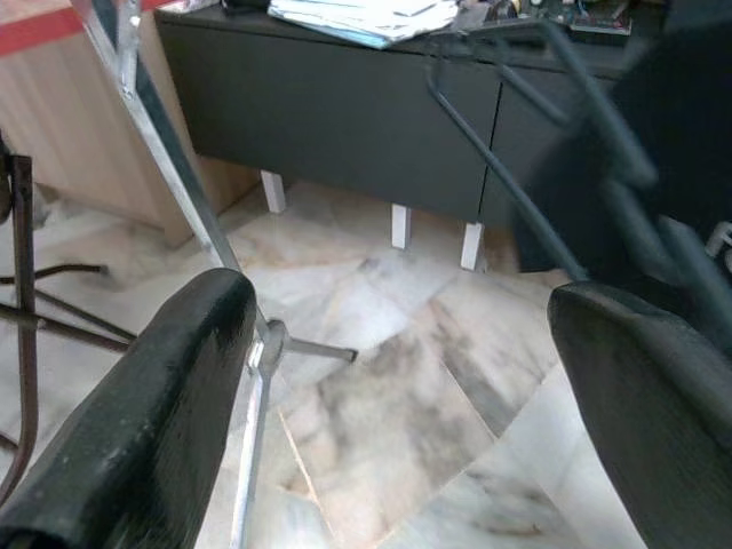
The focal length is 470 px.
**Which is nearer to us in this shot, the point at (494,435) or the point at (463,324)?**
point at (494,435)

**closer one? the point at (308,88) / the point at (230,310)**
point at (230,310)

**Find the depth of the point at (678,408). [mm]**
64

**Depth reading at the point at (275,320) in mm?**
660

